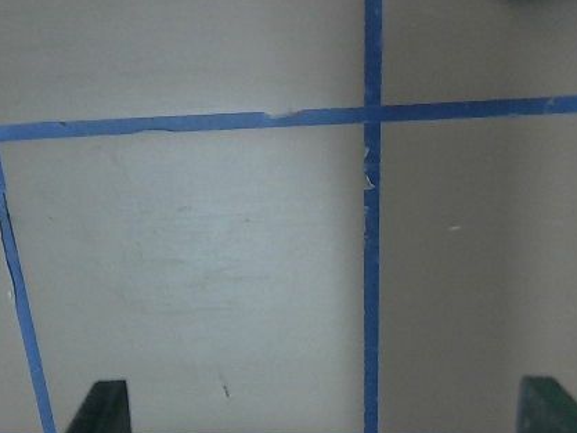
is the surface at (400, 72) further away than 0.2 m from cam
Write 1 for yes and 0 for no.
1
